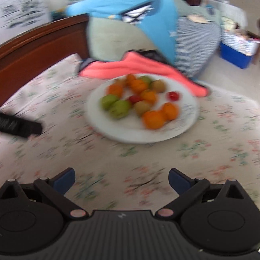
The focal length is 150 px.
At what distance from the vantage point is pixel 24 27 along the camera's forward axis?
0.28 m

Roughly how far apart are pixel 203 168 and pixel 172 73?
0.23 meters

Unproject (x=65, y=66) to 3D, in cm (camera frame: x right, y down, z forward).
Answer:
(-19.7, -20.1, 40.5)

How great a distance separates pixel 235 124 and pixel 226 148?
71 mm

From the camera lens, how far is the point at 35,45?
12.20 inches

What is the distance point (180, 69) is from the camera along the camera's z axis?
45.6 centimetres

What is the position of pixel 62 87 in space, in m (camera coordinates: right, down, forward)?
(-0.179, -0.117, 0.361)

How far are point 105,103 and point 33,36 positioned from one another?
303mm

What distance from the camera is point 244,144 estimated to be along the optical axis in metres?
0.20

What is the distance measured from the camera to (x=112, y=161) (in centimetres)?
19.9

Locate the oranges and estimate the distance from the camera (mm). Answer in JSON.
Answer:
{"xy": [154, 119], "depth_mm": 210}

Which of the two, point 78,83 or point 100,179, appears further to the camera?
point 78,83

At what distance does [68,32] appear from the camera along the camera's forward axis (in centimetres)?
37.9

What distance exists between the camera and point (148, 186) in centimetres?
17.2

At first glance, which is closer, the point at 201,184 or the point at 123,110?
the point at 201,184

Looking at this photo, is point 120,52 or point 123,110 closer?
point 123,110

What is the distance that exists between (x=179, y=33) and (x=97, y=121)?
0.60 metres

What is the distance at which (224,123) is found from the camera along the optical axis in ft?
0.78
